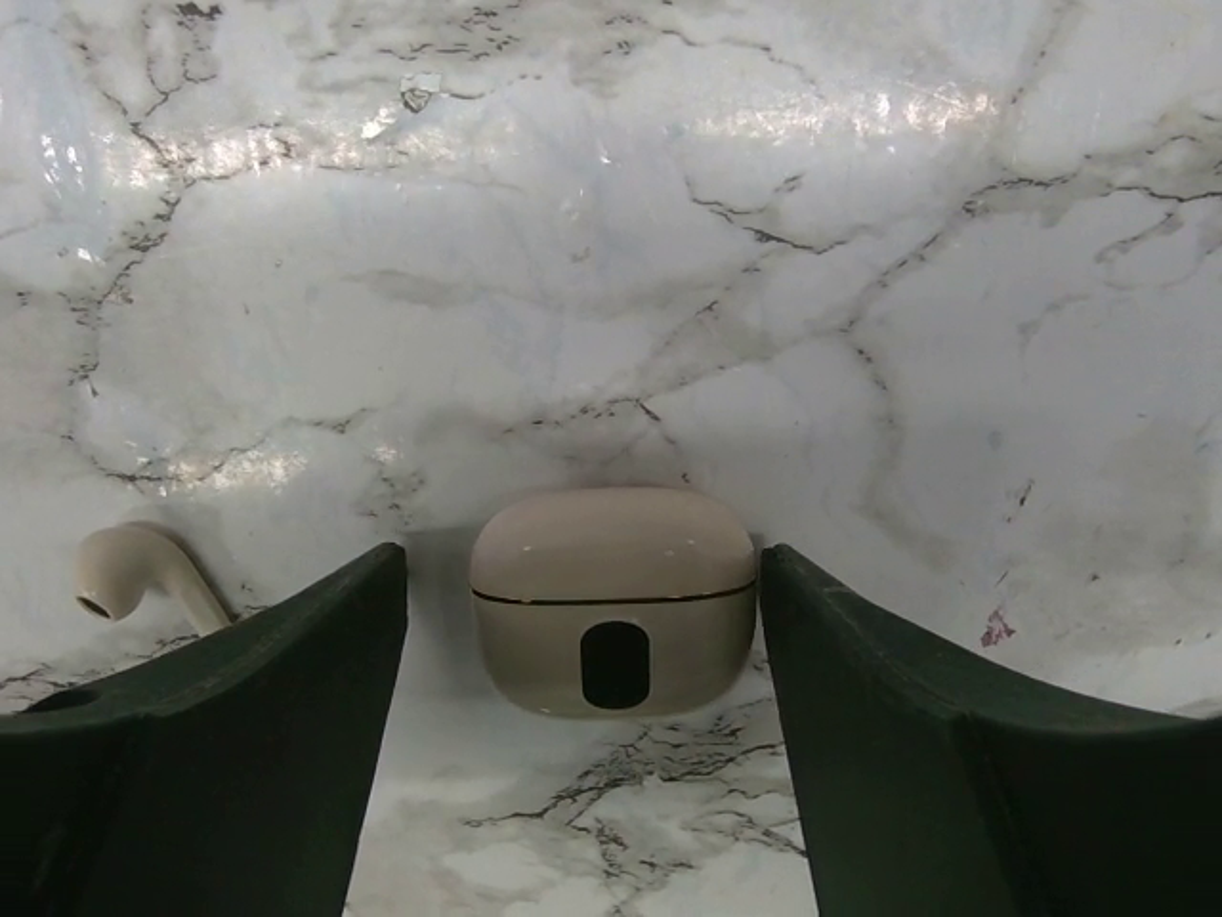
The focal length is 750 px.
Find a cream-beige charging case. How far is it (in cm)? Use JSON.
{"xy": [613, 593], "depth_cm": 13.1}
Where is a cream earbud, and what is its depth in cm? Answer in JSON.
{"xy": [125, 558], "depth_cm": 14.2}
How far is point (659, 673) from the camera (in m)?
0.135
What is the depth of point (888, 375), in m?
0.143
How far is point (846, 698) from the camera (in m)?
0.093
